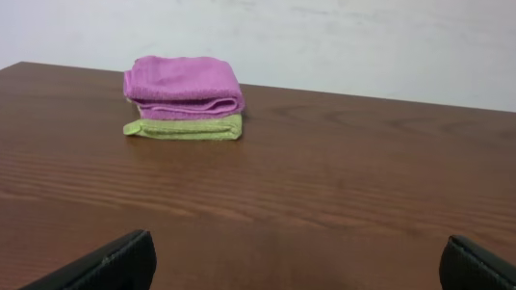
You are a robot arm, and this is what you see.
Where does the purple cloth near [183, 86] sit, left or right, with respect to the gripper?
left
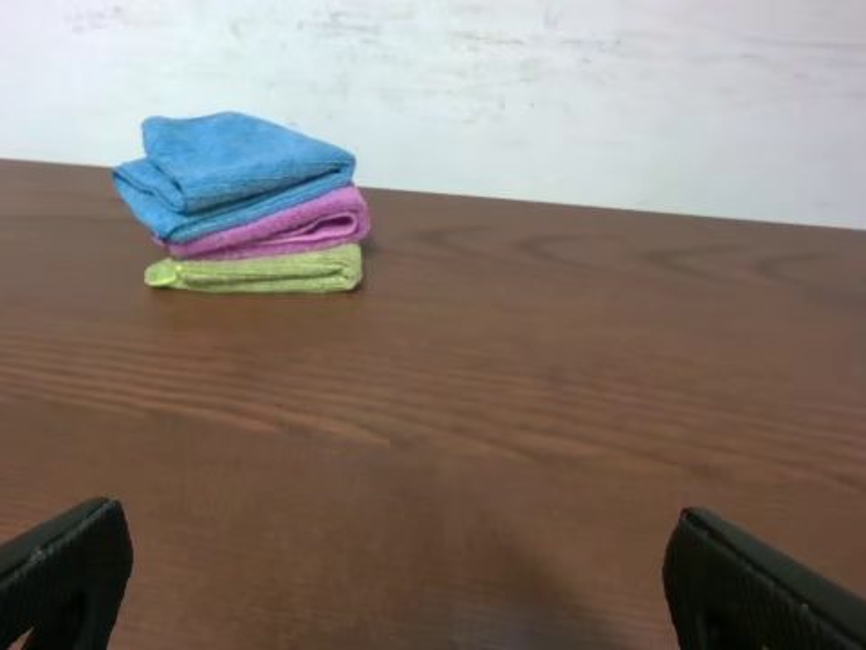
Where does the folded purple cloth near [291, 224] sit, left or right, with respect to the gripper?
left
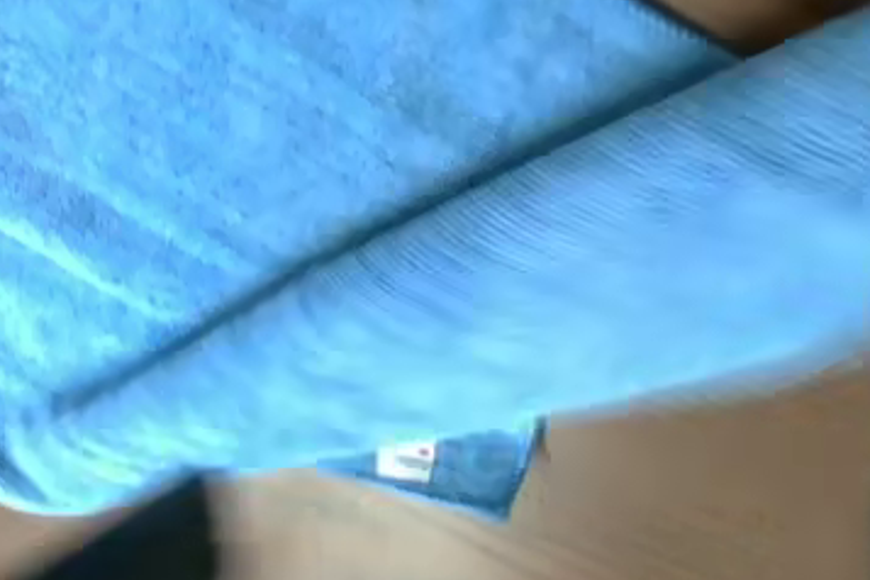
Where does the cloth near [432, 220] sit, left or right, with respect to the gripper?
left
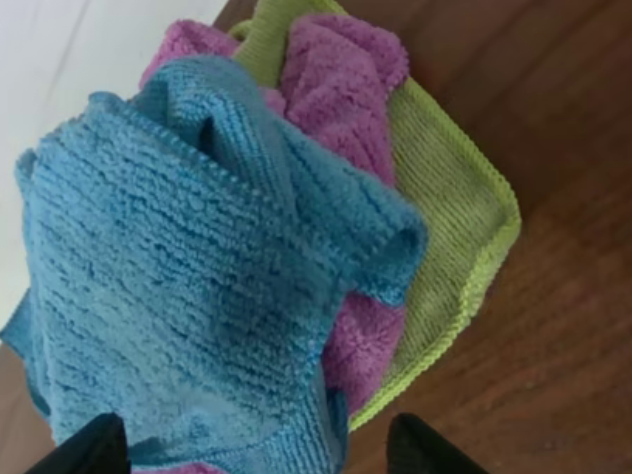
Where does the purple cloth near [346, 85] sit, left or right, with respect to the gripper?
right
